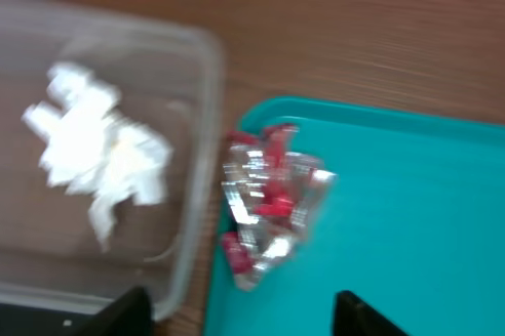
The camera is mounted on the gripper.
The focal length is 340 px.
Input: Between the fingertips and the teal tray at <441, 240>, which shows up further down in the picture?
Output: The fingertips
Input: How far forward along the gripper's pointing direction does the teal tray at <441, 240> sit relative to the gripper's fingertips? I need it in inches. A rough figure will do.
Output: About 7 in
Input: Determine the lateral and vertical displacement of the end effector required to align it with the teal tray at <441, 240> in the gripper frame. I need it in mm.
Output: Right 177 mm, down 101 mm
